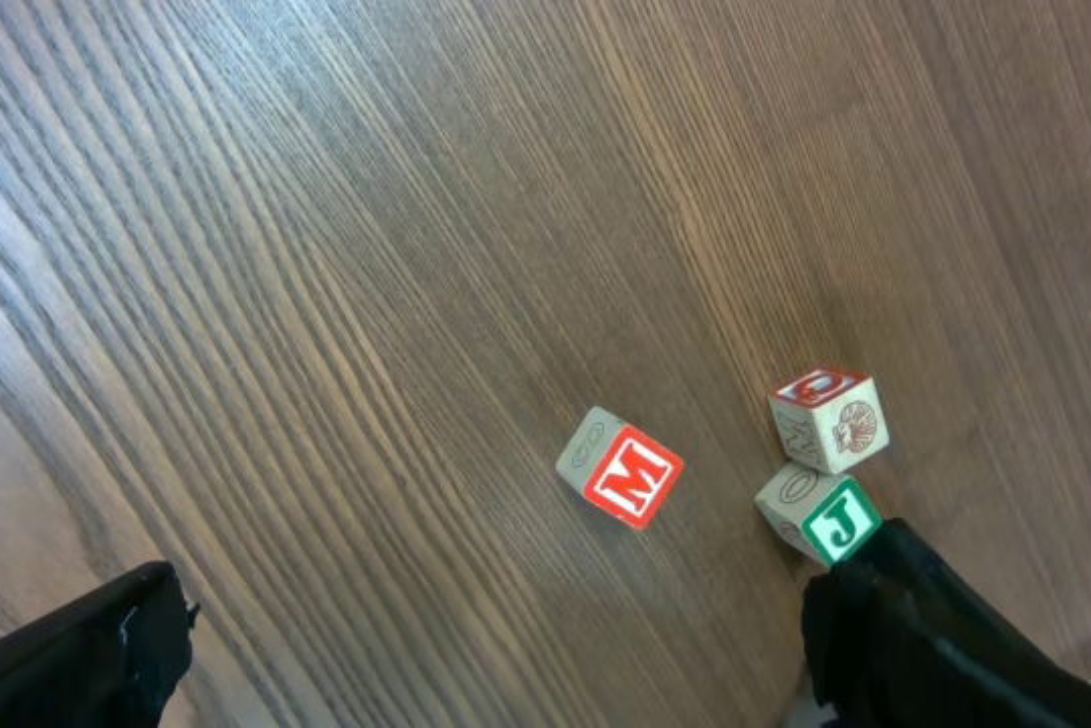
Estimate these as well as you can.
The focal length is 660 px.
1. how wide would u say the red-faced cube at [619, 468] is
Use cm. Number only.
4.0
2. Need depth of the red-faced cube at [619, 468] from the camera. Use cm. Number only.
23.3
